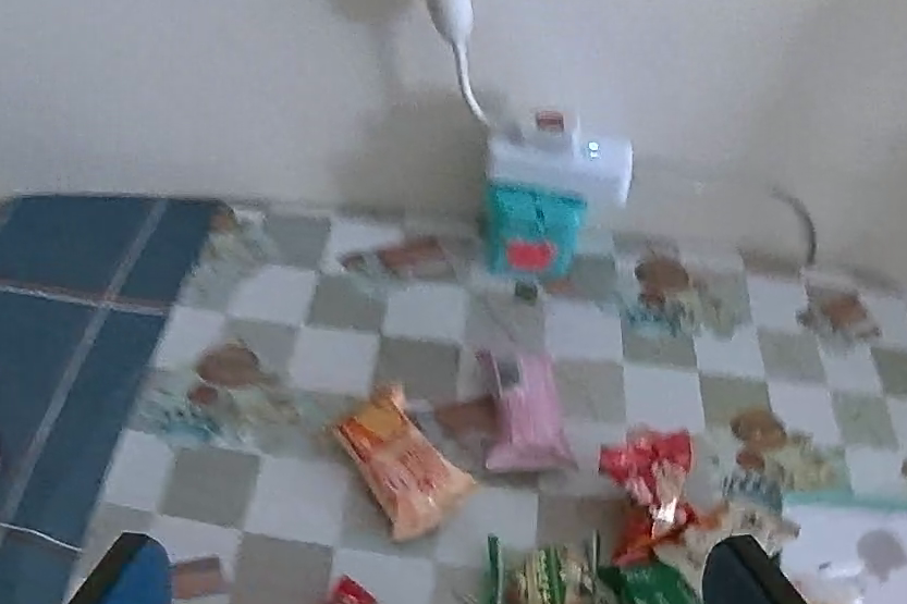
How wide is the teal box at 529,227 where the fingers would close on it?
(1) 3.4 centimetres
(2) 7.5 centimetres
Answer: (2) 7.5 centimetres
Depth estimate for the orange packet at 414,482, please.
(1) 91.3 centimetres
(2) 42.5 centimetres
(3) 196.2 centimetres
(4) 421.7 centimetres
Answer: (2) 42.5 centimetres
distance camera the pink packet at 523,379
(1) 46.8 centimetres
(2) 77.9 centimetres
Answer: (1) 46.8 centimetres
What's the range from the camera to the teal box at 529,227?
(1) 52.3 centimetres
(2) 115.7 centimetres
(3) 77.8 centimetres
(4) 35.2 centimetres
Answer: (1) 52.3 centimetres
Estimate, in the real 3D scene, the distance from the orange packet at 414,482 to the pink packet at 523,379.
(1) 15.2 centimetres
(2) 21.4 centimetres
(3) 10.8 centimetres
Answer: (3) 10.8 centimetres
